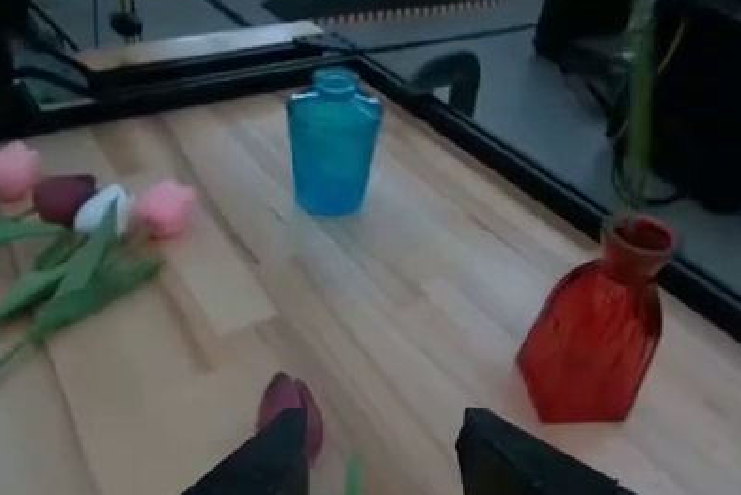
Would someone be mistaken to describe the maroon tulip at [66, 191] as smaller than the blue vase?
Answer:
no
Which direction, right or left, would the white tulip at [111, 200] need to go to end up on the other side of the blue vase as seen by the camera?
Answer:
right
Measuring how far the blue vase is from the maroon tulip at [66, 191], with the tape's end hooked on the maroon tulip at [66, 191], which way does the tape run across the photo: right or left?
Answer:
right
Splitting the photo down the middle, which half would be safe to throw away if the maroon tulip at [66, 191] is needed, right or left?
Answer:
right
